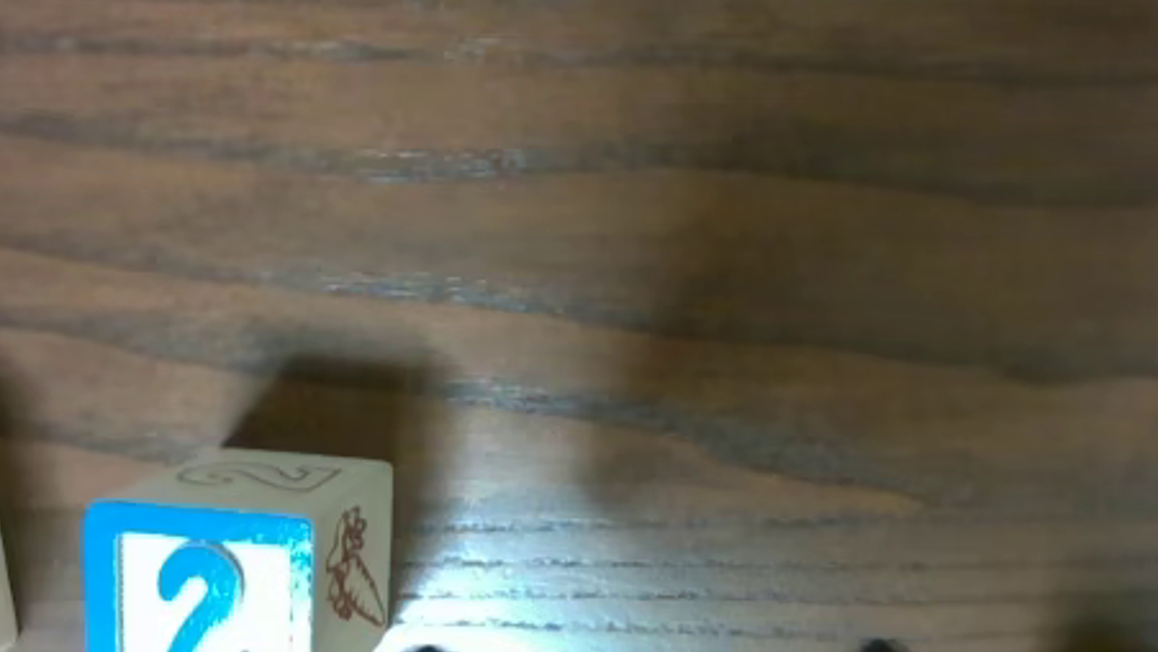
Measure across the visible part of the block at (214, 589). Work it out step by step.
Actual size ≈ 4.0 cm
Opposite edges: (86, 586), (389, 594)
Size in pixels = sqrt((389 - 86)^2 + (594 - 586)^2) = 303 px
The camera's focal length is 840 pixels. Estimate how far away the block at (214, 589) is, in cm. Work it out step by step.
Distance from the camera = focal length * actual size / size in pixels = 840 * 4.0 / 303 = 11.1 cm
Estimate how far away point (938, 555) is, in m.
0.130
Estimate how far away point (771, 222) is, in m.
0.124
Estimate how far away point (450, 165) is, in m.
0.124
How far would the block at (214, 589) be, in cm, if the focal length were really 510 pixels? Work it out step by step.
Distance from the camera = focal length * actual size / size in pixels = 510 * 4.0 / 303 = 6.7 cm
